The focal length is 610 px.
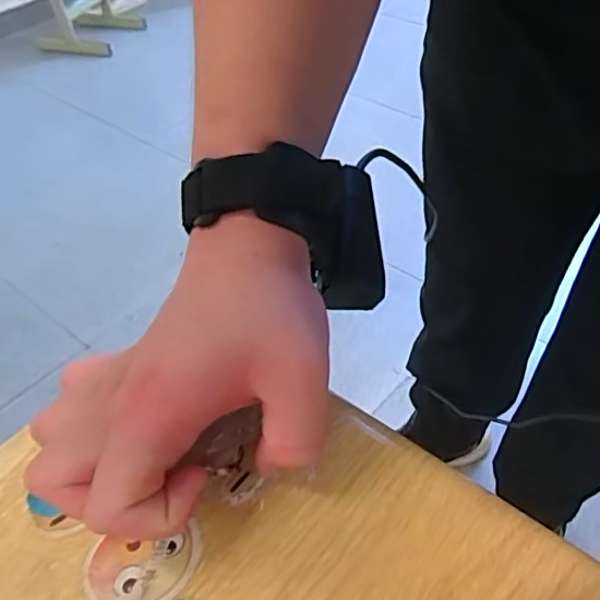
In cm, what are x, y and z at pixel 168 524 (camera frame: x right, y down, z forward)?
(-4.7, 8.1, 22.3)

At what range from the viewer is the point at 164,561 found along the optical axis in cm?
24.2

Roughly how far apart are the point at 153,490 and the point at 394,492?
96 millimetres

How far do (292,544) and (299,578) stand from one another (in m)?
0.01

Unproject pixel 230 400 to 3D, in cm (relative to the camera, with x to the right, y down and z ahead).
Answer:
(-2.6, 3.9, 23.6)

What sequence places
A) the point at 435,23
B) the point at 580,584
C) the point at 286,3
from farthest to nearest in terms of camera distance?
the point at 435,23, the point at 286,3, the point at 580,584

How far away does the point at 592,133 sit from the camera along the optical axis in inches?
16.47

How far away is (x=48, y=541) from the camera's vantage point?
25.7 centimetres

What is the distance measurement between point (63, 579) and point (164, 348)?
0.323 ft

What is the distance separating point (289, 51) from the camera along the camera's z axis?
26.7 cm

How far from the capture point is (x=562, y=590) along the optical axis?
0.21m

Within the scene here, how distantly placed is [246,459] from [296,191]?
11.8 cm

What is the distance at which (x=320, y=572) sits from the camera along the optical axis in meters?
0.23

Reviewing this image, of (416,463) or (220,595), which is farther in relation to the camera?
(416,463)

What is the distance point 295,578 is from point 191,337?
100 mm

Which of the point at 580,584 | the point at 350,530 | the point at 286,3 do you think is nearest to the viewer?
the point at 580,584

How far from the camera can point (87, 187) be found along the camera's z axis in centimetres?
243.3

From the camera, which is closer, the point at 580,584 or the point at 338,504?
the point at 580,584

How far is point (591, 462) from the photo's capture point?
30.36 inches

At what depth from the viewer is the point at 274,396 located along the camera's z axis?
0.758ft

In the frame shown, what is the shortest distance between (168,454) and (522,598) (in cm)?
13.9

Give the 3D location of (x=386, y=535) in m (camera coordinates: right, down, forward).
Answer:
(0.035, 0.094, 0.236)
